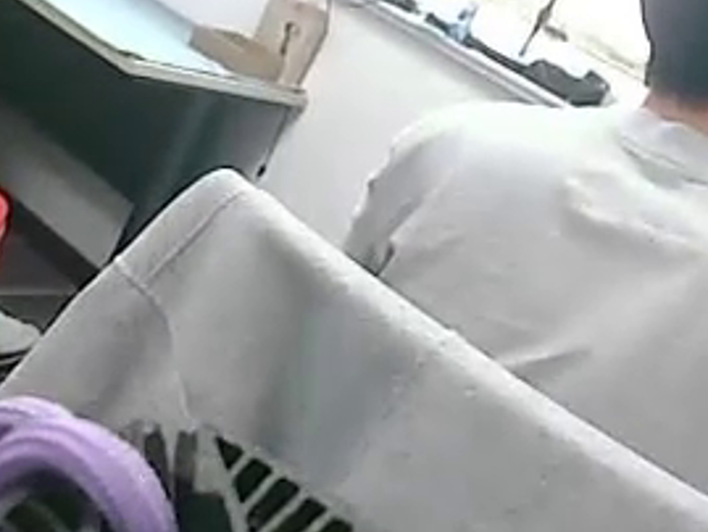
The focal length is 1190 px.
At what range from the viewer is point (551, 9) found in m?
2.213

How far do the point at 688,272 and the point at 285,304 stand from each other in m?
0.315

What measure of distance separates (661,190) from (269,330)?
13.63 inches

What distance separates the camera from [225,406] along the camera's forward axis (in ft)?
2.341

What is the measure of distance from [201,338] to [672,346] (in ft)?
1.102

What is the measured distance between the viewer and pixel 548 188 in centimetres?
90.0

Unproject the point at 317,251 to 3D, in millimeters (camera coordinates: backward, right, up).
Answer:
(-685, -21, 8)

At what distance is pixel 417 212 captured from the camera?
93.9 cm

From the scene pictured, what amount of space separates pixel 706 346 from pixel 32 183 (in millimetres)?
1813

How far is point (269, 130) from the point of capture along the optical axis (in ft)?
7.592

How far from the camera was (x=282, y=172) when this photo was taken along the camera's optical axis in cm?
227.3

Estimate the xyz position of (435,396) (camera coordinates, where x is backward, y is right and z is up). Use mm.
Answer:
(-649, 44, -70)

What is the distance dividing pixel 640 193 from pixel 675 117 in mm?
84

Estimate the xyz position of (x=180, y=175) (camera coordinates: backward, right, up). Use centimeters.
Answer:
(-223.5, -32.9, 17.2)

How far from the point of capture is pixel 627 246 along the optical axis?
2.855 feet

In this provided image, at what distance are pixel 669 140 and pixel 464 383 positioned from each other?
358 mm

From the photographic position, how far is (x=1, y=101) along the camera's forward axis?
2.411m

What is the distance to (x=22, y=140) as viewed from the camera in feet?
7.874
